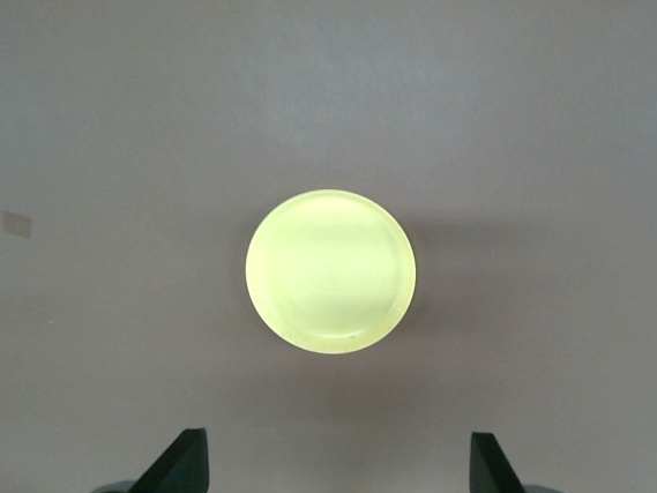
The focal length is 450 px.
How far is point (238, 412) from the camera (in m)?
0.56
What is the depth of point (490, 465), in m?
0.12
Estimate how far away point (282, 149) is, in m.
0.47
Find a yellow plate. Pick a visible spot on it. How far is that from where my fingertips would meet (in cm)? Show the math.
Where the fingertips would meet: pixel (342, 441), depth ≈ 16.4 cm
Yellow plate: pixel (329, 259), depth ≈ 50.1 cm
Forward = object depth - fingertip depth = 50.1 - 16.4 = 33.7 cm
Right of the fingertips ≈ -3.7 cm
Down from the fingertips ≈ -8.2 cm
Total distance = sqrt(forward^2 + right^2 + down^2) = sqrt(33.7^2 + (-3.7)^2 + (-8.2)^2) = 34.9 cm
